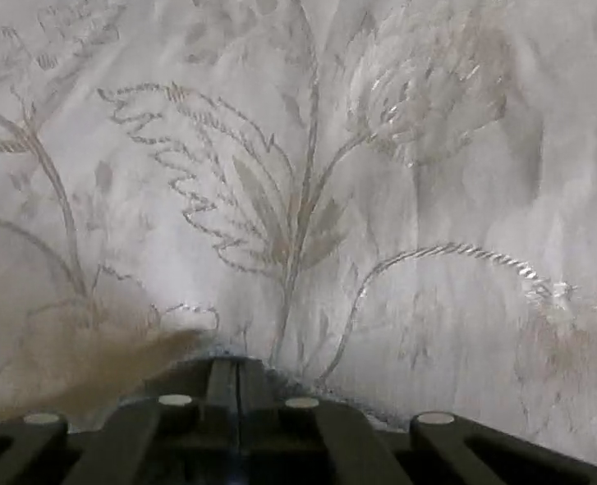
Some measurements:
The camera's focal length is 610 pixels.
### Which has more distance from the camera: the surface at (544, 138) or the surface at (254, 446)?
the surface at (544, 138)

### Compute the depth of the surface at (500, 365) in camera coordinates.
146 mm

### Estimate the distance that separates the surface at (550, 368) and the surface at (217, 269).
90 mm

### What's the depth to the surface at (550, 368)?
144 mm

